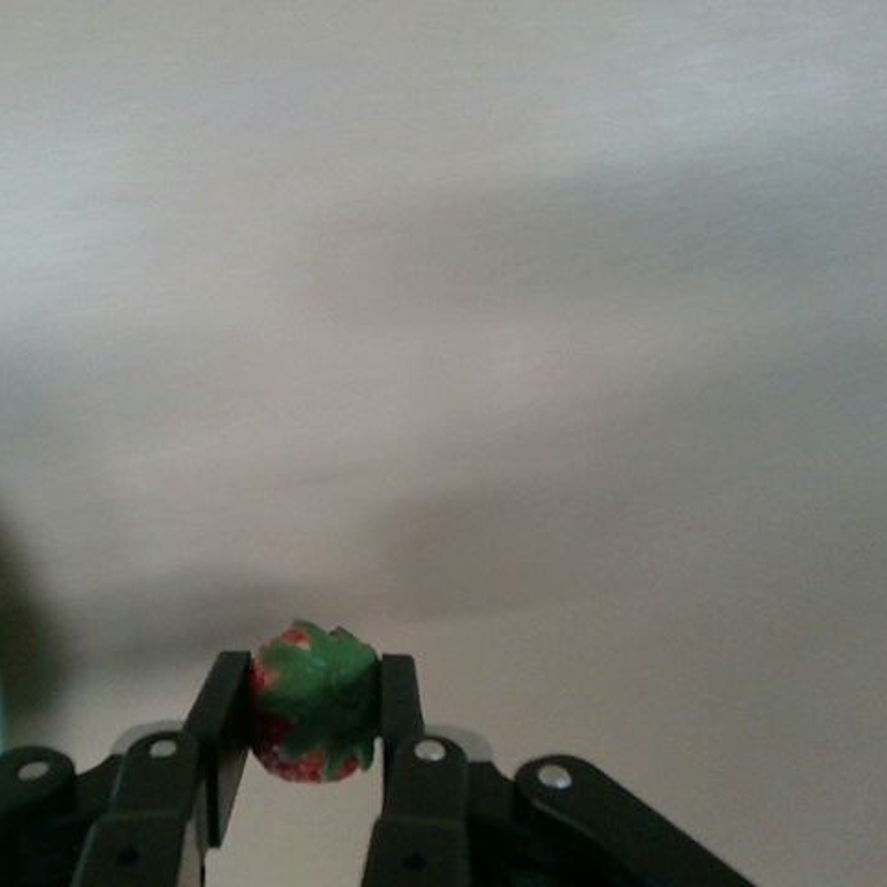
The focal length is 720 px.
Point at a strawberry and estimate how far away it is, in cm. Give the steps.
Location: (313, 679)
Edge pixels: (313, 623), (313, 782)
Span in the image = 782 - 623 = 159 px
Physical span ≈ 3.2 cm
Depth = focal length × physical span / span in the image = 720 × 3.2 / 159 = 14.5 cm
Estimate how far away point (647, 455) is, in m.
0.21
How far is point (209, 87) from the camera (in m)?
0.18
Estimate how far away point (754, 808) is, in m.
0.24
